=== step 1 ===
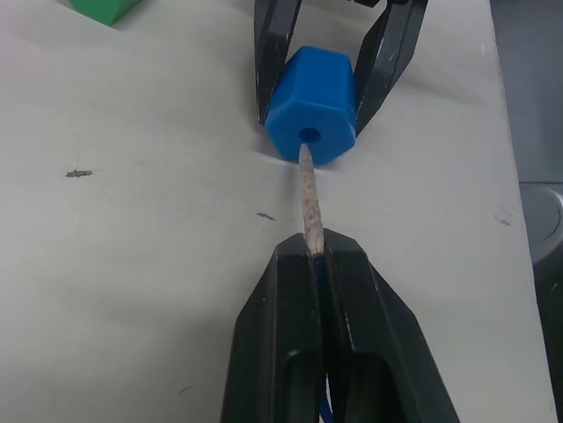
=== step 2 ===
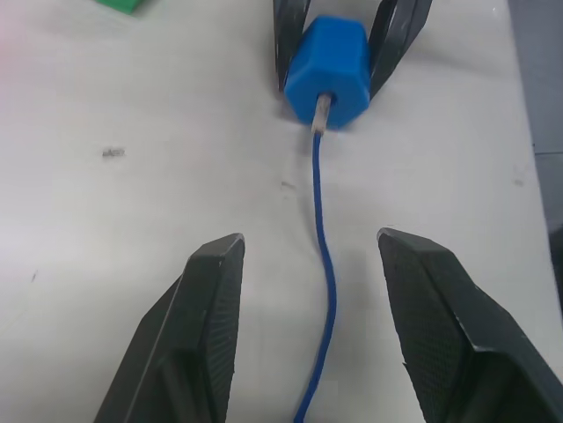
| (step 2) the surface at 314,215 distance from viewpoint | 13 cm |
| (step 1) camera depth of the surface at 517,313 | 12 cm |
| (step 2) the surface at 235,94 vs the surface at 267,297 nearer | the surface at 267,297 |
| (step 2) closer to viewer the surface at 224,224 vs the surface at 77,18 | the surface at 224,224 |
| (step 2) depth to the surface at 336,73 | 12 cm |
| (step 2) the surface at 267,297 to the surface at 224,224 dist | 3 cm |
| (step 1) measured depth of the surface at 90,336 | 9 cm |
